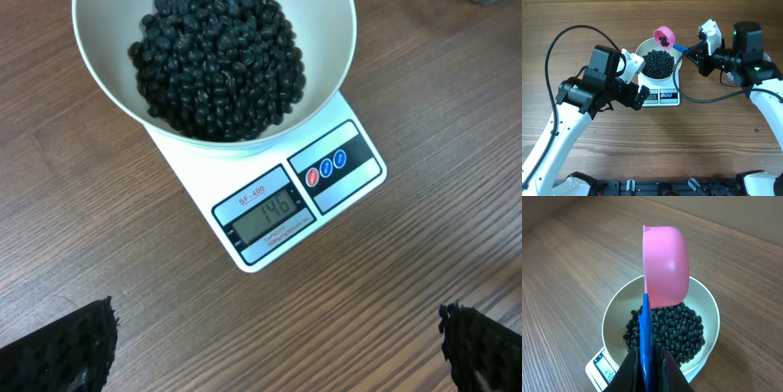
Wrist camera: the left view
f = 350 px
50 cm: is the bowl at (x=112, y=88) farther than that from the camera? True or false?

false

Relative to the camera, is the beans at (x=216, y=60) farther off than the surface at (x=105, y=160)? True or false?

false

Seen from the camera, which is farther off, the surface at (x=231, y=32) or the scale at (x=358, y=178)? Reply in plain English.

Of the surface at (x=231, y=32) and the scale at (x=358, y=178), the more remote from the camera is the scale at (x=358, y=178).

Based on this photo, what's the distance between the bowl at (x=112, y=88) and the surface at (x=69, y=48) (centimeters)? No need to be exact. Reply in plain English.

As the crow flies, the bowl at (x=112, y=88) to the surface at (x=69, y=48) is 13 cm.

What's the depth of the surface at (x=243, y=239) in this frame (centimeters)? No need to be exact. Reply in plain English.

Along the camera's viewing axis, the surface at (x=243, y=239) is 28 cm out.

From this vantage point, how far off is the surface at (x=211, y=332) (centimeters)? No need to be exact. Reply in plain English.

Looking through the camera, the surface at (x=211, y=332) is about 29 cm away.

